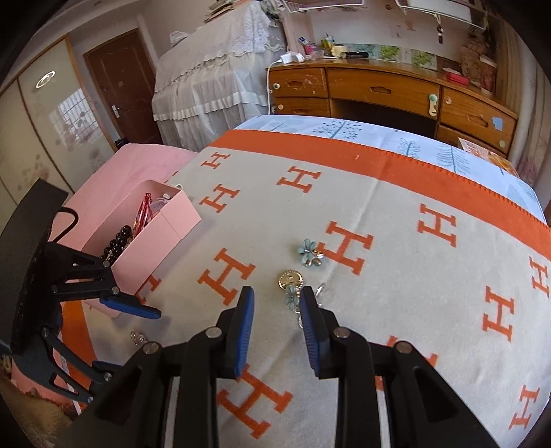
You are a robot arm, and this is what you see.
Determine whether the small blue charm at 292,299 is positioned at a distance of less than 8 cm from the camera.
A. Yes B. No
B

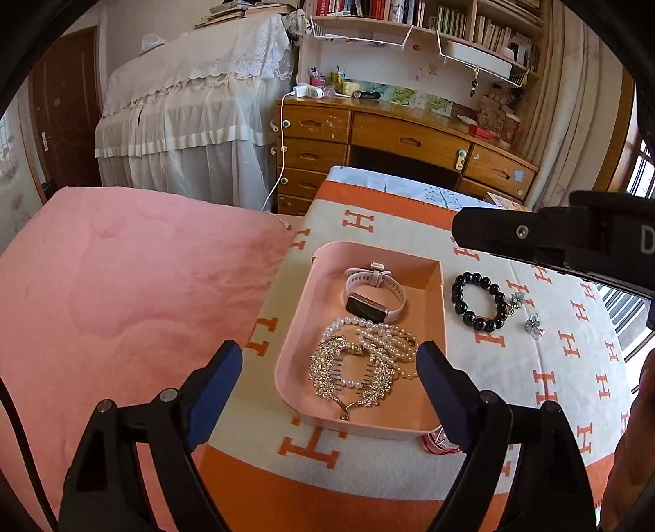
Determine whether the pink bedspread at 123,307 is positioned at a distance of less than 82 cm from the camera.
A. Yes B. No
A

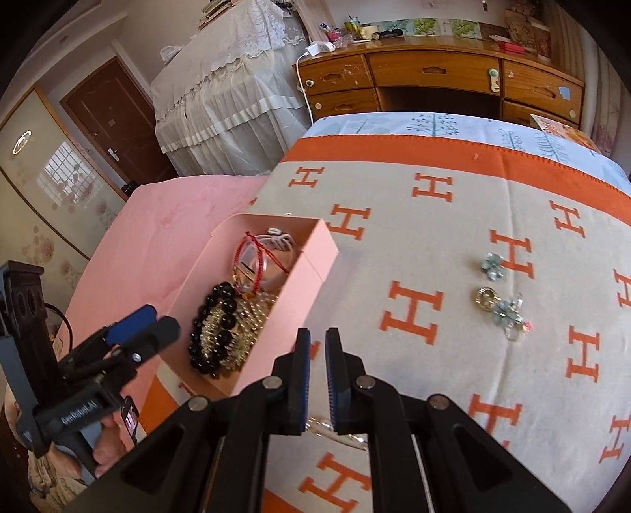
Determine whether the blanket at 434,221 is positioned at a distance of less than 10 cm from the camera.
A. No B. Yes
A

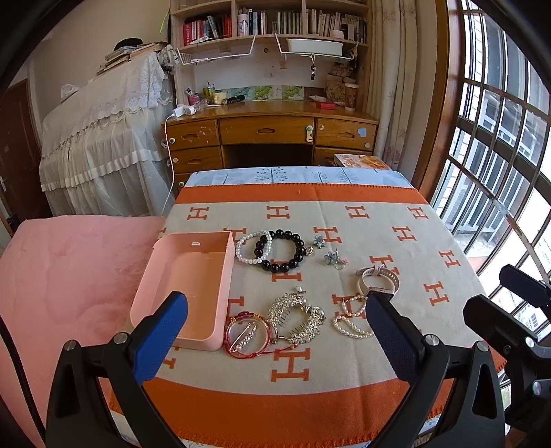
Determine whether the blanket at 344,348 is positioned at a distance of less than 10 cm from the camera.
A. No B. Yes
A

